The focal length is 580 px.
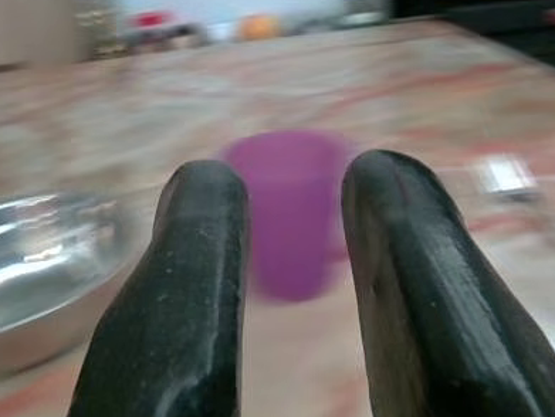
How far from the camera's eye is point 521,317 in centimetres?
6.5

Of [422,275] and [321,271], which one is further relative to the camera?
[321,271]

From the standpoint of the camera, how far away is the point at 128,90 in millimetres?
811

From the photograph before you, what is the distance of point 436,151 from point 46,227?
0.31 m

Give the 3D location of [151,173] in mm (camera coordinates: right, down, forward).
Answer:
(-110, -30, 499)

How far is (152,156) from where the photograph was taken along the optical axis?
1.760ft

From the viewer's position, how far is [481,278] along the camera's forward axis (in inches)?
2.64

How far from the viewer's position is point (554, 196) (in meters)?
0.40

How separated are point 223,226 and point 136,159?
18.72 inches

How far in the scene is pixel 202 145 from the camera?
554 mm

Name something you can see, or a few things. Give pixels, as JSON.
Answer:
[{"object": "cup", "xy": [290, 212]}]

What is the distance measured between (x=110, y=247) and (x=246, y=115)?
13.98 inches

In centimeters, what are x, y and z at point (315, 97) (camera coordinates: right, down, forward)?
(4.6, -13.4, 69.0)

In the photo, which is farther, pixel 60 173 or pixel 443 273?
pixel 60 173

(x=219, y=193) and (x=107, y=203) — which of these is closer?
(x=219, y=193)

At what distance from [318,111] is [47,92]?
0.45 metres

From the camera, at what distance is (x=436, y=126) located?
54.7 centimetres

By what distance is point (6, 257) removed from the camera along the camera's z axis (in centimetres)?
33.7
